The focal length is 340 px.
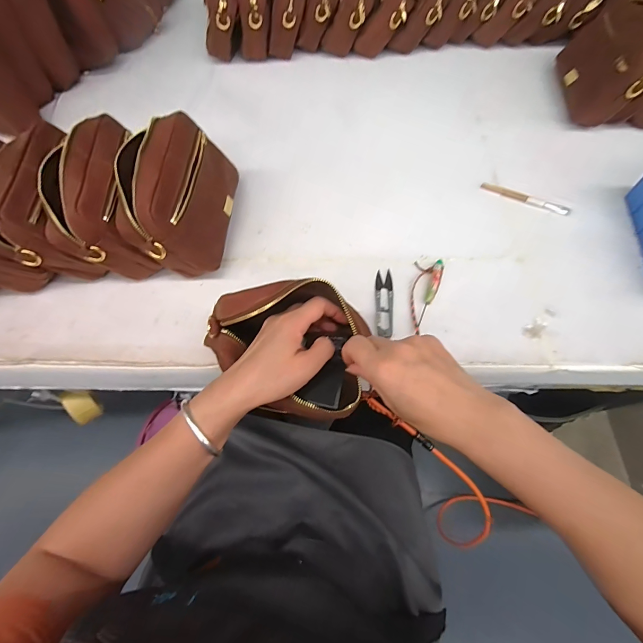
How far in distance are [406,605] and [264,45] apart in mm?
954

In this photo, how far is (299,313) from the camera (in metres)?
0.325

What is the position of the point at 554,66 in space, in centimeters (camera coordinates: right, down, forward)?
(43.8, -48.0, 63.7)

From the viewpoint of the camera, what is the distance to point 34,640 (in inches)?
8.84

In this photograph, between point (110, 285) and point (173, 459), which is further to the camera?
point (110, 285)

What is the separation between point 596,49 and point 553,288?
0.462m

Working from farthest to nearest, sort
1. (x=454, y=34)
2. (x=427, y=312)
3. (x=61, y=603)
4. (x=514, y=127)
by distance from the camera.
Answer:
1. (x=454, y=34)
2. (x=514, y=127)
3. (x=427, y=312)
4. (x=61, y=603)

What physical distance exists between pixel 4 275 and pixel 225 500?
1.368ft

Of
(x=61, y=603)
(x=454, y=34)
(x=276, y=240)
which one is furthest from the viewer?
(x=454, y=34)

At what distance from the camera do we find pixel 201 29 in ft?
2.385

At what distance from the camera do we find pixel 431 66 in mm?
682

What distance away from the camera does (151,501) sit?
30.0 cm

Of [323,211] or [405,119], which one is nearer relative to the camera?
[323,211]

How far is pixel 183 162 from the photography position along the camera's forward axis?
0.402m

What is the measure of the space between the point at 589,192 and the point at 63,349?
77.4 cm

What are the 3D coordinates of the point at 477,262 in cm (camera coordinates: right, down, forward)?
(21.3, -8.0, 46.2)

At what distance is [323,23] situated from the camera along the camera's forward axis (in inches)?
25.74

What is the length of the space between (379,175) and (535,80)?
0.393 meters

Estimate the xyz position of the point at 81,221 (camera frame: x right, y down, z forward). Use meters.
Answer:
(-0.265, -0.110, 0.374)

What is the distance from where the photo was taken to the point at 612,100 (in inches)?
20.76

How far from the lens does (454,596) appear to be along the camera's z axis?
0.708 m

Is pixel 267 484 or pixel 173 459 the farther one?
pixel 267 484

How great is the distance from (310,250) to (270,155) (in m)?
0.191
